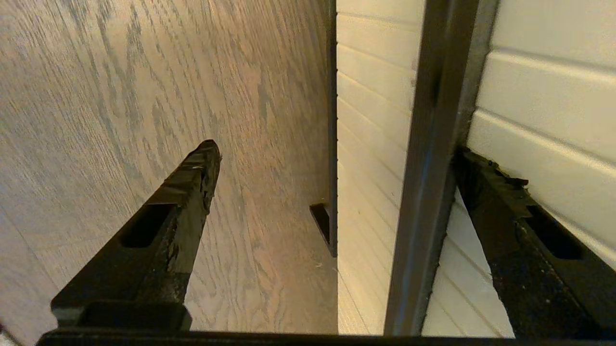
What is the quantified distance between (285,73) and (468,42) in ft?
0.95

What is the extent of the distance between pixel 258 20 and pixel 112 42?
14.7cm

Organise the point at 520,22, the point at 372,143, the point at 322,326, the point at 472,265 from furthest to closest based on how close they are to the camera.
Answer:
the point at 322,326 → the point at 372,143 → the point at 472,265 → the point at 520,22

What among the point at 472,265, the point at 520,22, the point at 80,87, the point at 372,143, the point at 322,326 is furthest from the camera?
the point at 322,326

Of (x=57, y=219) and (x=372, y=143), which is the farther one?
(x=57, y=219)

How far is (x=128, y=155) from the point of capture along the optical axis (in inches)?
14.12

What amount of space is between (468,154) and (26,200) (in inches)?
17.53

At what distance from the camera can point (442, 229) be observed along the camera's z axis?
0.476ft

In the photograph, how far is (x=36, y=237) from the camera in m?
0.37

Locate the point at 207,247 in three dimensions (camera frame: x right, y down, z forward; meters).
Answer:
(-0.149, 0.107, 0.452)

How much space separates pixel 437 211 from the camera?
139 mm

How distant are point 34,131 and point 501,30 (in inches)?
16.17

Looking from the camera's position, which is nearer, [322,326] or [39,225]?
[39,225]

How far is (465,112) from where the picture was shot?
0.12 m

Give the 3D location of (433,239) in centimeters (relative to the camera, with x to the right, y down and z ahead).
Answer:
(5.9, 3.1, 14.7)

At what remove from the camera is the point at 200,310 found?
0.51 m

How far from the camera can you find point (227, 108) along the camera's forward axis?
14.51 inches

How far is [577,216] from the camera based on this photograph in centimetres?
8.7

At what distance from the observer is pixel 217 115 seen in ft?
1.21

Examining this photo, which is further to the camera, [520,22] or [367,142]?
[367,142]

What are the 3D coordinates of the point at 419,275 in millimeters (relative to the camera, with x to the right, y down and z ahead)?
(58, 54, 163)

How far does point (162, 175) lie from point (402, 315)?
31.9cm

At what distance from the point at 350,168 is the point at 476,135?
153mm
